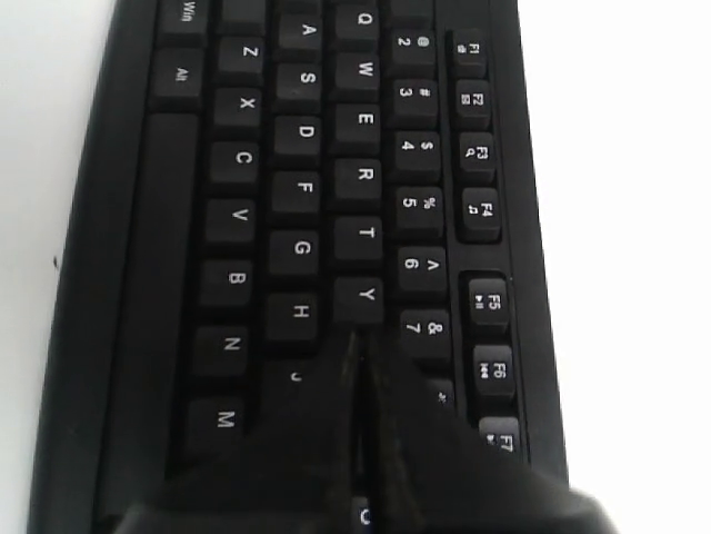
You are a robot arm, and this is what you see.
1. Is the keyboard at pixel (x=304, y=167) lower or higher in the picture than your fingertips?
higher
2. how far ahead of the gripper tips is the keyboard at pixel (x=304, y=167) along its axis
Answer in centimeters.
7.0
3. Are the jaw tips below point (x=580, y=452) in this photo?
no
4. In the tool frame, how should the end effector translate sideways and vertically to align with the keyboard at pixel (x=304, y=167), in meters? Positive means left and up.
+0.017, +0.036
